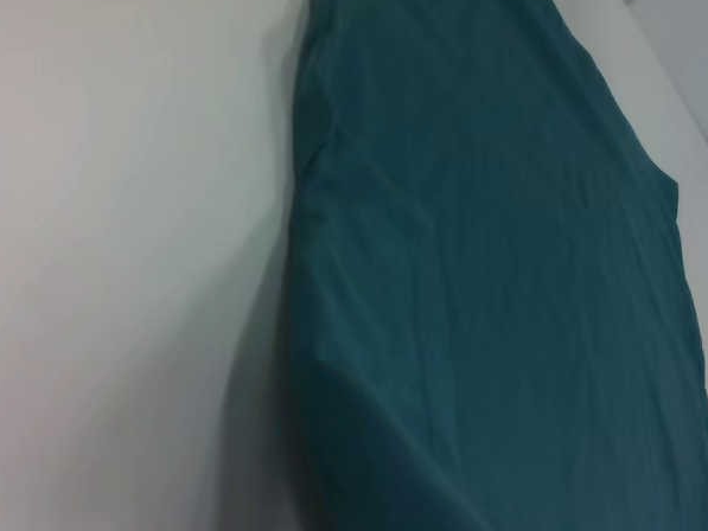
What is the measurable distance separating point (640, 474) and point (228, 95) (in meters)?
0.353

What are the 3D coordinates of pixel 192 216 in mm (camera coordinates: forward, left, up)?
(231, 51, 16)

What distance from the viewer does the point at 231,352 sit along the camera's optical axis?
0.737 ft

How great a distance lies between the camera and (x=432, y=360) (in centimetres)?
30.9

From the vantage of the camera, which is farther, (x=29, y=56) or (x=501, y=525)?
(x=501, y=525)

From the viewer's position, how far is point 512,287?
0.402 metres

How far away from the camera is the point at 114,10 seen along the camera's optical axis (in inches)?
9.26

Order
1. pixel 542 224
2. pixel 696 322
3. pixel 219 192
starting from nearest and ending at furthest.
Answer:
pixel 219 192 < pixel 542 224 < pixel 696 322

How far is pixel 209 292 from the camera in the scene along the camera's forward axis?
0.225 meters

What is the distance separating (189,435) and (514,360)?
0.214 m

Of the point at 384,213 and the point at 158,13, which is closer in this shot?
the point at 158,13

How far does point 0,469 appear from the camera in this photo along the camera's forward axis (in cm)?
16.0

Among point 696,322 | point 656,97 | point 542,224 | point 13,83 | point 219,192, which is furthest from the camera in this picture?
point 656,97

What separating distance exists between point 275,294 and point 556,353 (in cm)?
22.5

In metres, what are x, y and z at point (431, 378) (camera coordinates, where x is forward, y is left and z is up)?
(0.304, -0.032, -0.048)

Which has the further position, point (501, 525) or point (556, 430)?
point (556, 430)

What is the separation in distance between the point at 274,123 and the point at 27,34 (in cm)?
9.9

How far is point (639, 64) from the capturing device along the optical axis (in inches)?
36.01

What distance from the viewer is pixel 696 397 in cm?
60.6

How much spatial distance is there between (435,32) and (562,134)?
17.7 cm

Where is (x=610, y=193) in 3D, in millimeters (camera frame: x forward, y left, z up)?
(613, -215, 60)

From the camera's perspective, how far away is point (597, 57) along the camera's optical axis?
0.747 meters

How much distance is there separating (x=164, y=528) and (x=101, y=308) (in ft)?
0.195
